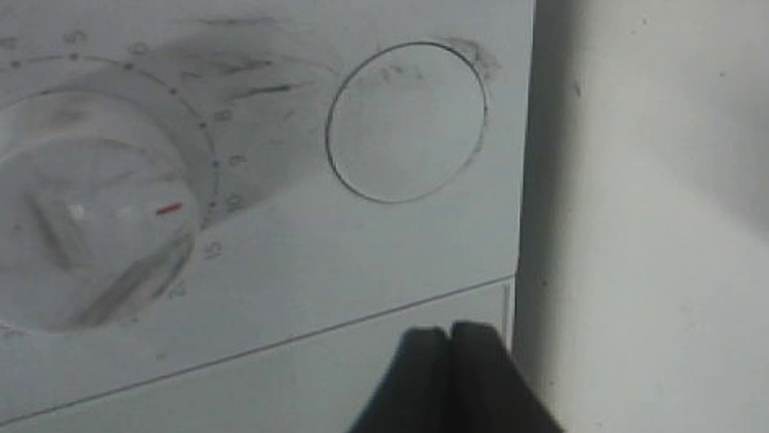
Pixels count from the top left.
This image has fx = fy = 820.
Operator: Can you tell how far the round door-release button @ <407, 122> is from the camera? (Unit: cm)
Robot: Looks like 17 cm.
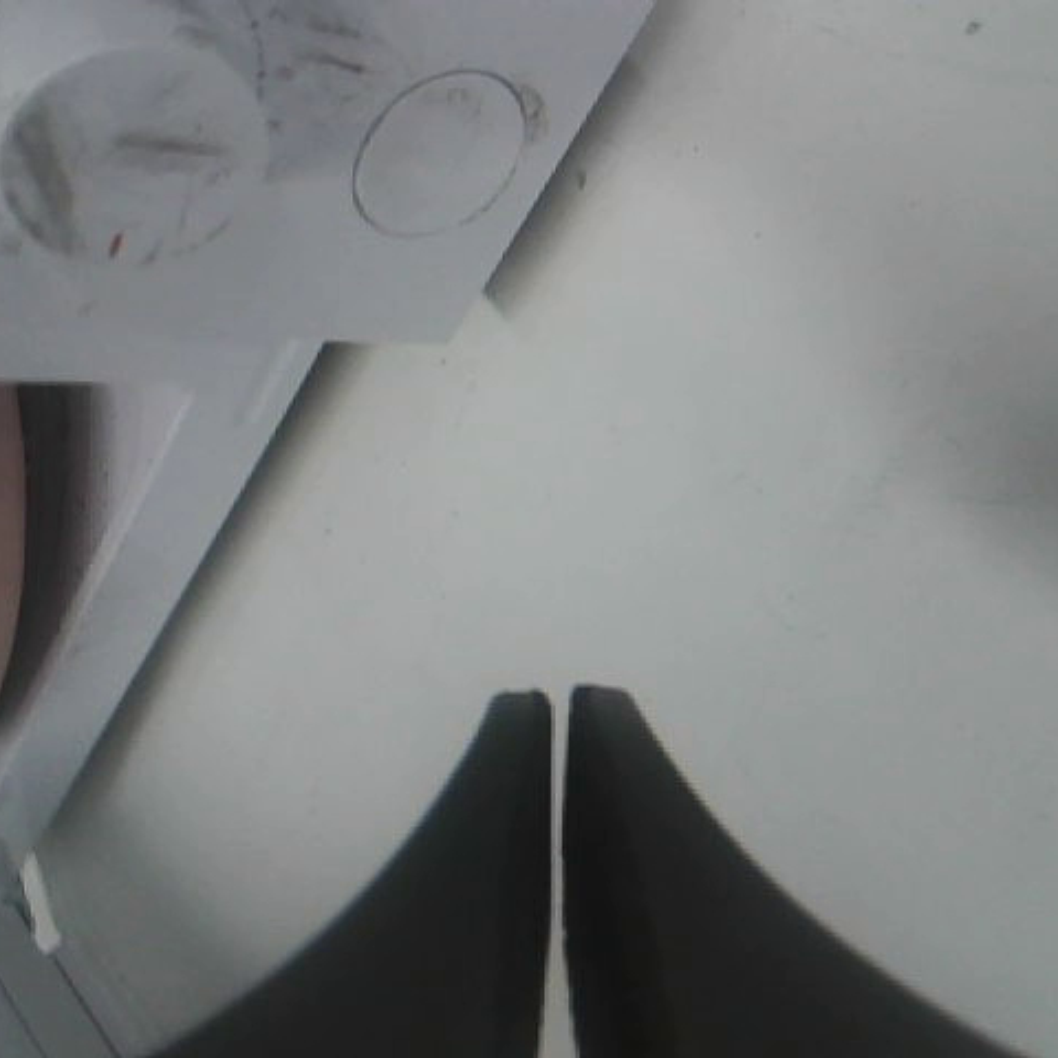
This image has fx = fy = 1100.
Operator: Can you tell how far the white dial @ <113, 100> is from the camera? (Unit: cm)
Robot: Looks like 14 cm.
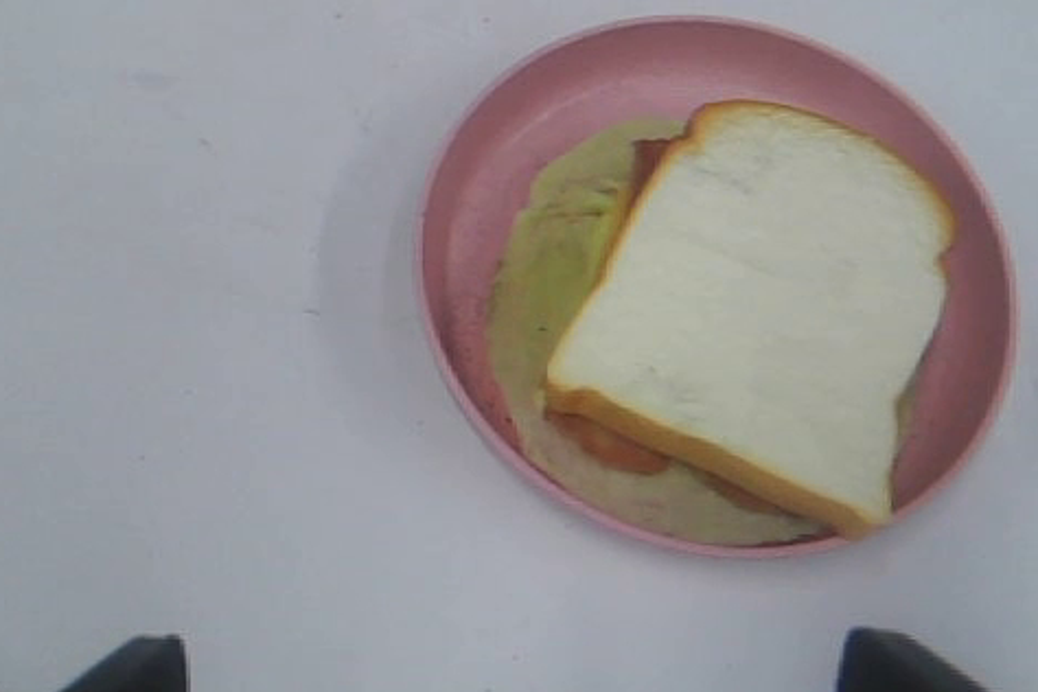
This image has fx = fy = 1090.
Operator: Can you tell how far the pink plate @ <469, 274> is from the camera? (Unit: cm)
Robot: Looks like 39 cm.
